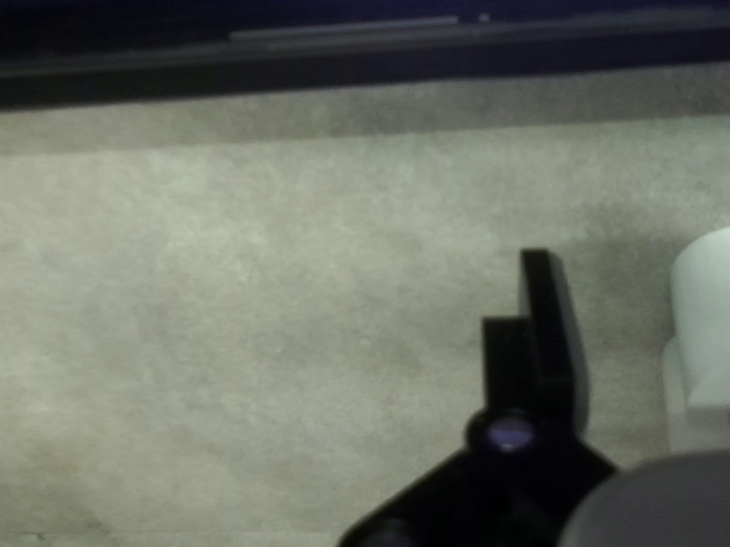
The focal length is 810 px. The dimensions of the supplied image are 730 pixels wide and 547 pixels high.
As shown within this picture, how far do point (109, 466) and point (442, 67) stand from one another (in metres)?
0.192

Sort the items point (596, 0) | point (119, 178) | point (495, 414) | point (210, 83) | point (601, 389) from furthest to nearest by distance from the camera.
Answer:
1. point (601, 389)
2. point (119, 178)
3. point (210, 83)
4. point (596, 0)
5. point (495, 414)

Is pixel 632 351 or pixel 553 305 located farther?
pixel 632 351

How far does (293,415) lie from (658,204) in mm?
125

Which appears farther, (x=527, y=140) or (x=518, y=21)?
(x=527, y=140)

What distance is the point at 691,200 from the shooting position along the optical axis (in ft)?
0.537

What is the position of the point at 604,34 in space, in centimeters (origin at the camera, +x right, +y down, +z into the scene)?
(4.1, -4.1, 13.3)

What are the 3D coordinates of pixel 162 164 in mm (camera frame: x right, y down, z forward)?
(-43, -24, 184)

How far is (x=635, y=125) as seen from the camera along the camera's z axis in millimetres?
154

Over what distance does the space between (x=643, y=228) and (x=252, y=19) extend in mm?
91

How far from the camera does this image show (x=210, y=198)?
7.41 inches

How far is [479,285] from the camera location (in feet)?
0.629

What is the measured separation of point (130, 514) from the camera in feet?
0.982

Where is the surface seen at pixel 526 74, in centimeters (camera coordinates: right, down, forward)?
(2.9, -3.5, 14.1)

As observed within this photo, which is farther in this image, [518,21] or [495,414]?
[518,21]

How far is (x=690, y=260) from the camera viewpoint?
0.559ft

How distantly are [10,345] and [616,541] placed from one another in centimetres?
20.5

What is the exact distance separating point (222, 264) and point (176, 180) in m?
0.025

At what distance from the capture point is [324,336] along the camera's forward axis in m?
0.215

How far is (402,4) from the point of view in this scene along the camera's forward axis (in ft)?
0.459

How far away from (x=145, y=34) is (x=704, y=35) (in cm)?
10.0

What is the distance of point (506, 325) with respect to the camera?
0.442 ft

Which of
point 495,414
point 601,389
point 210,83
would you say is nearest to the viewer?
point 495,414
